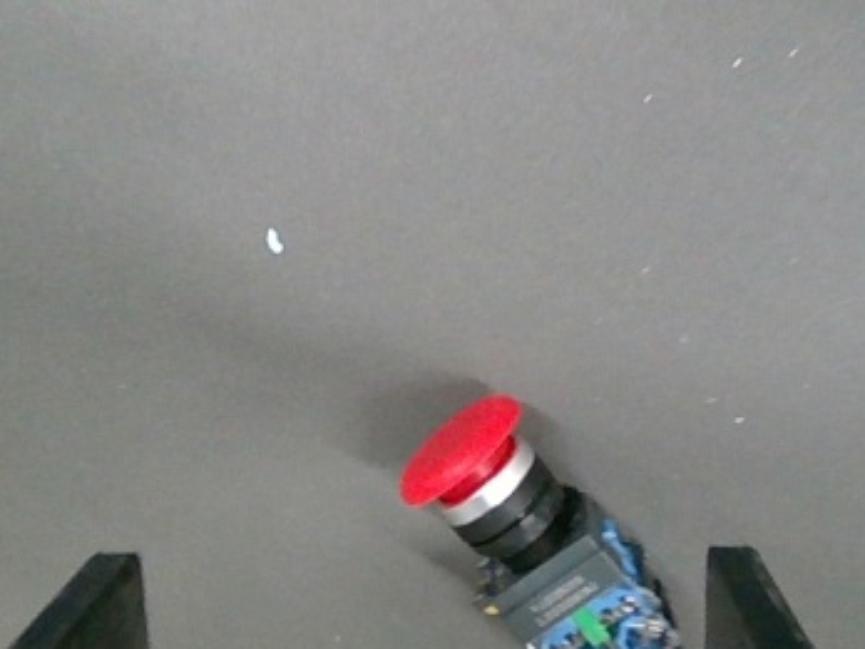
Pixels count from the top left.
How far to the side of the end effector does the red-capped button lie?

Just about 0.005 metres to the right.

Along the gripper's pointing direction, would the red-capped button lie beyond a 0.035 metres advance? (Y/N)

Y

